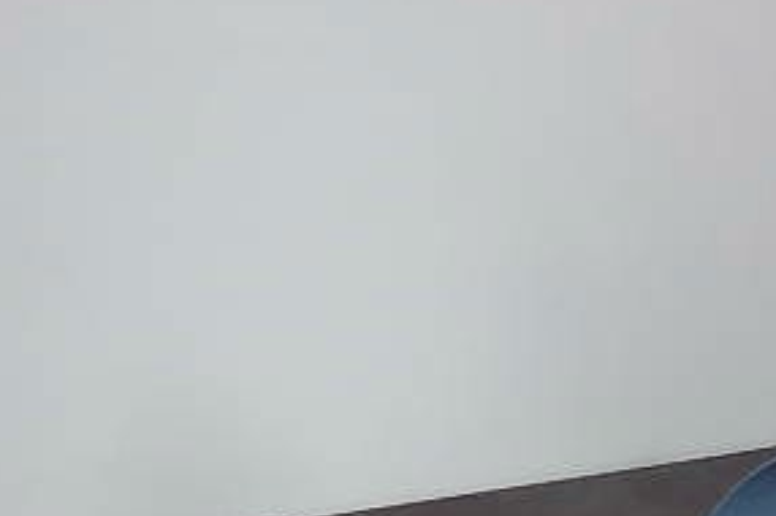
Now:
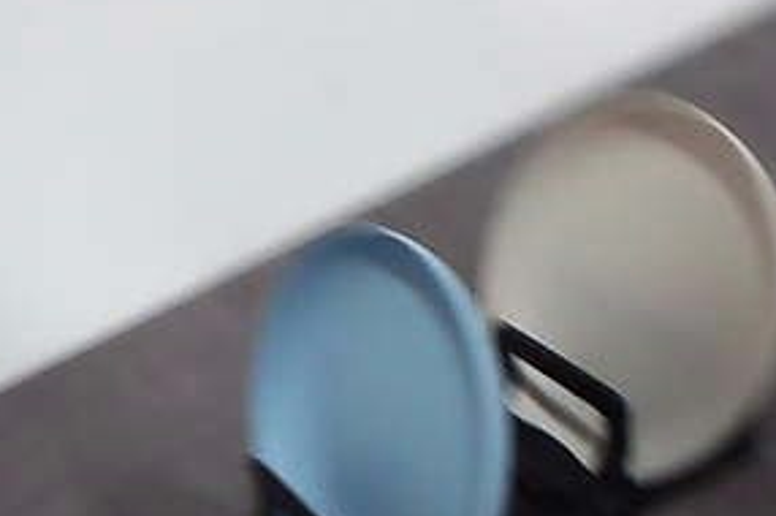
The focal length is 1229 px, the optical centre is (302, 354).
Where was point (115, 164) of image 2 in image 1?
[580, 340]
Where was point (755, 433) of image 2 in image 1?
out of view
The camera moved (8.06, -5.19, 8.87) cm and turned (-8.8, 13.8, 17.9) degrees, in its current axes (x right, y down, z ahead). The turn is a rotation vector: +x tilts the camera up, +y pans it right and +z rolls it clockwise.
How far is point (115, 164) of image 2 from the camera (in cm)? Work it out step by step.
Match in image 1: (580, 340)
Lens distortion: small
With the camera's turn undone = (580, 340) rotated by (8.8, -13.8, -17.9) degrees = (239, 115)
Disparity in x = 239 - 115 = 124 px
Pixels from centre = 239 - 302 = -63 px
Depth = (focal length × move right - pixels from centre × move ahead) / disparity = (1229 × 8.06 - (-63) × 8.87) / 124 = (9905.74 - (-558.81)) / 124 = 10464.55 / 124 = 84.4 cm
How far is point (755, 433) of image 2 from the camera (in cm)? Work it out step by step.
Match in image 1: out of view, so can't triangulate
Estimated depth ≈ 65.2 cm
